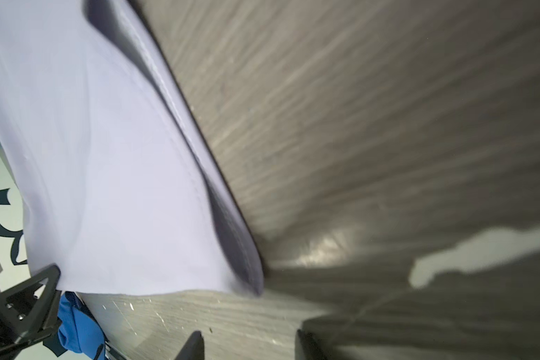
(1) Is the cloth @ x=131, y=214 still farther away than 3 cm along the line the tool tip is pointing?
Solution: yes
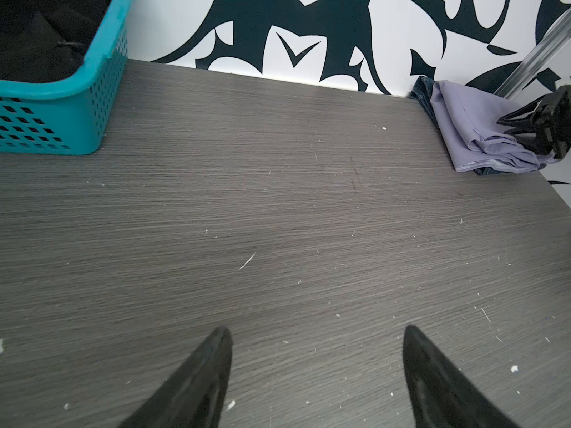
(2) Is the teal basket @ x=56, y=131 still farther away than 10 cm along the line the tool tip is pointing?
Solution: yes
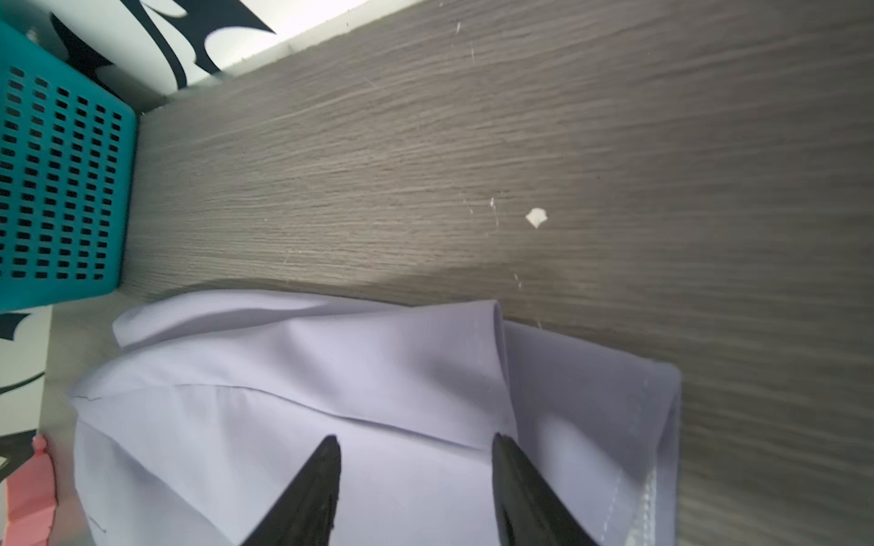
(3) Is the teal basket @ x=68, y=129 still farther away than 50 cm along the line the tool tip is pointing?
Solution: no
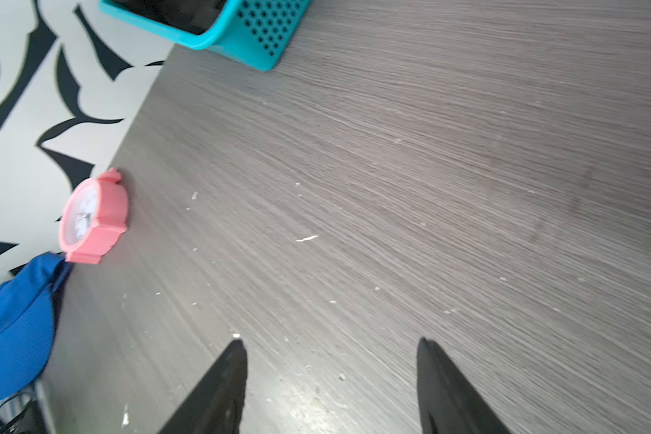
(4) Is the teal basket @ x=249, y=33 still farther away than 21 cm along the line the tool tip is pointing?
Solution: yes
